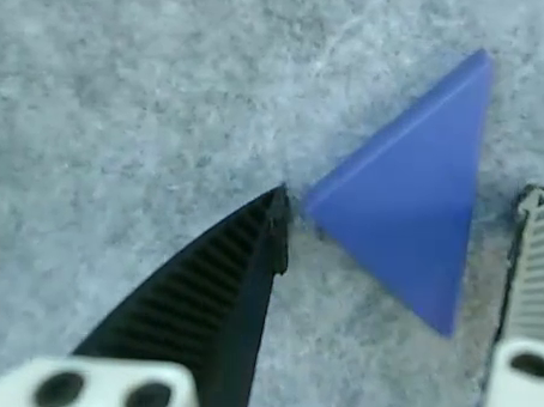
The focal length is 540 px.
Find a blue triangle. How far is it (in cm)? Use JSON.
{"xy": [396, 204], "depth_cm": 11.1}
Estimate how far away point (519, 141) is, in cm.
11.2
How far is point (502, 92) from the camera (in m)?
0.108
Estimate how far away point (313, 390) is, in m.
0.142
